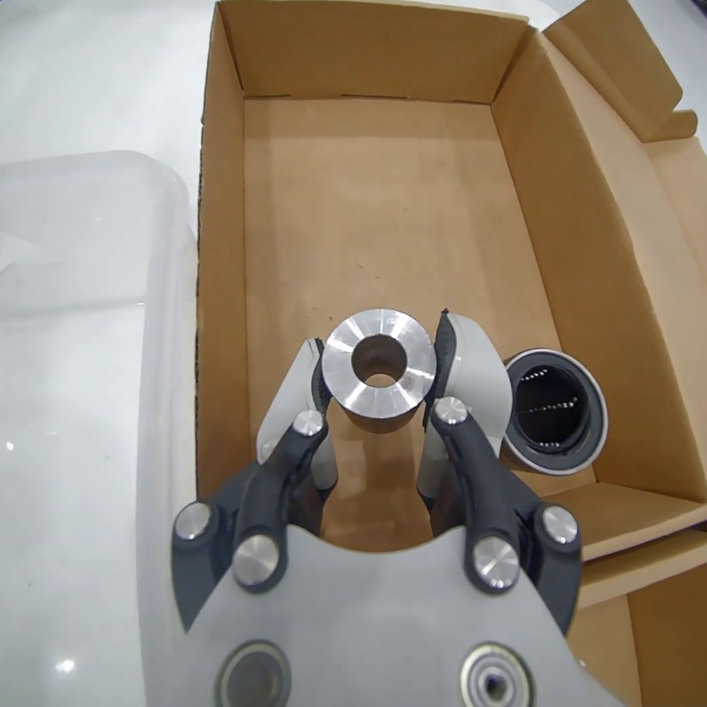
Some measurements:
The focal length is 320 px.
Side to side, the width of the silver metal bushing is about 0.038 m.
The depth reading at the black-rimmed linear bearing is 0.140 m.
